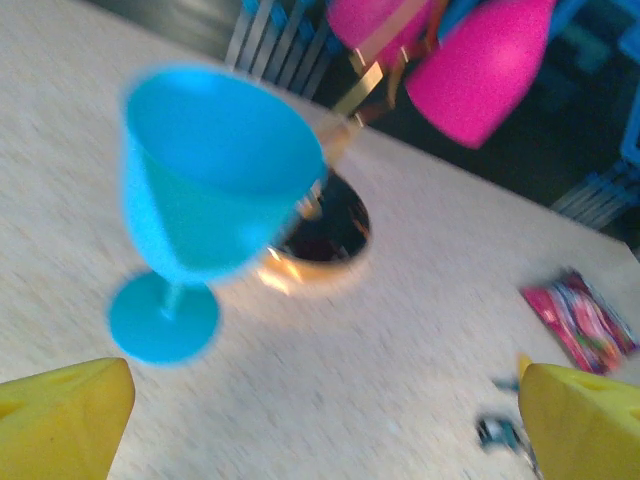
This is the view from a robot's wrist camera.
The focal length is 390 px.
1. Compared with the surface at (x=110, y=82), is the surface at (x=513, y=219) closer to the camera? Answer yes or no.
No.
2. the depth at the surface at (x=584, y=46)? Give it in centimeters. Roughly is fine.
It's 49 cm away.
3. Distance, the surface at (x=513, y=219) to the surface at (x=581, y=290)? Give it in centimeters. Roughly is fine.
It's about 15 cm.
